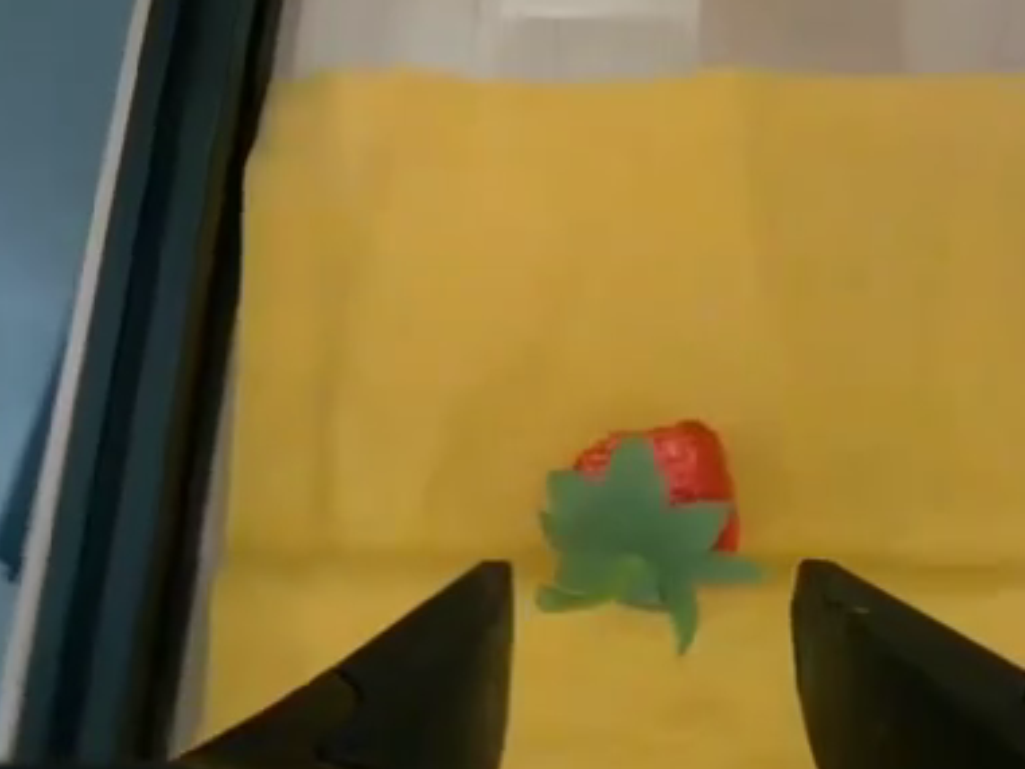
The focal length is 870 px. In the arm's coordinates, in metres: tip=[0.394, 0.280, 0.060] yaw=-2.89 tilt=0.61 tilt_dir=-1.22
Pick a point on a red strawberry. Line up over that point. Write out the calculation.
Red strawberry: pixel (655, 514)
Spot straight below the gripper: (652, 630)
Gap right in the picture ≈ 0.001 m
Gap up in the picture ≈ 0.018 m
Picture right, in the arm's axes = (cos(yaw), sin(yaw)) = (cos(-2.89), sin(-2.89)) = (-0.969, -0.249)
Picture up, in the arm's axes = (-sin(yaw), cos(yaw)) = (0.249, -0.969)
Move = gap right · picture right + gap up · picture up = 0.001 · (-0.969, -0.249) + 0.018 · (0.249, -0.969) = (0.004, -0.018) m
New position = tip + move = (0.394, 0.280) + (0.004, -0.018) = (0.398, 0.262) m
Length of the move = √(0.004² + (-0.018)²) = 0.018 m
Lined up before moving (within 0.02 m)? 0.018 < 0.02, so yes
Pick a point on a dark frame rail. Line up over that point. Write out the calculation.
Dark frame rail: pixel (152, 358)
Spot straight below the gripper: (652, 630)
Gap right in the picture ≈ -0.100 m
Gap up in the picture ≈ 0.055 m
Picture right, in the arm's axes = (cos(yaw), sin(yaw)) = (cos(-2.89), sin(-2.89)) = (-0.969, -0.249)
Picture up, in the arm's axes = (-sin(yaw), cos(yaw)) = (0.249, -0.969)
Move = gap right · picture right + gap up · picture up = -0.100 · (-0.969, -0.249) + 0.055 · (0.249, -0.969) = (0.111, -0.028) m
New position = tip + move = (0.394, 0.280) + (0.111, -0.028) = (0.505, 0.252) m
Length of the move = √(0.111² + (-0.028)²) = 0.114 m
Lined up before moving (within 0.02 m)? 0.114 ≥ 0.02, so no
